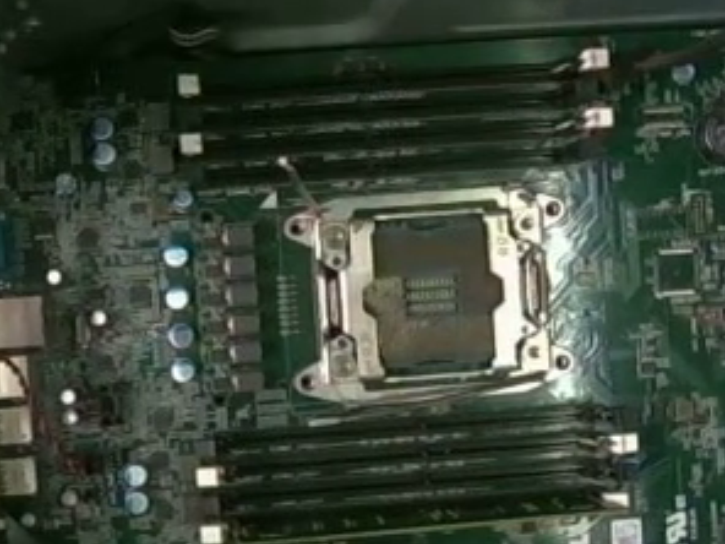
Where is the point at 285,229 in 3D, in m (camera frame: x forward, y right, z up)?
(0.350, -0.028, 0.015)

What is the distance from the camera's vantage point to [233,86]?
1.124ft

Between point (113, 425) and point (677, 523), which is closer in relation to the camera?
point (113, 425)

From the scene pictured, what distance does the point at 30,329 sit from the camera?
304 mm

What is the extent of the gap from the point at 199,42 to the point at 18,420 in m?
0.144

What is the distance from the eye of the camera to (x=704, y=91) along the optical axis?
0.381 m

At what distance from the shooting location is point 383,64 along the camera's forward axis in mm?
360

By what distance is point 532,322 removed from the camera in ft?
1.191

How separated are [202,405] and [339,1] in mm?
145

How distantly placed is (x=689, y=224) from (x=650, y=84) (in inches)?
2.08

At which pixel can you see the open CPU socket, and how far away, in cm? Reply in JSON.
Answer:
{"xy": [434, 295], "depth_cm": 35.7}

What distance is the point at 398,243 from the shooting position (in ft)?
1.166

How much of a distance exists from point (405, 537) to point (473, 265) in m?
0.102

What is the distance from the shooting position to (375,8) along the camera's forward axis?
1.070 feet

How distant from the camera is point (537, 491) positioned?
360 millimetres

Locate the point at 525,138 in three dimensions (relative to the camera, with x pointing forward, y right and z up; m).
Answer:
(0.366, 0.057, 0.047)

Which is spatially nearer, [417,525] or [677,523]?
[417,525]
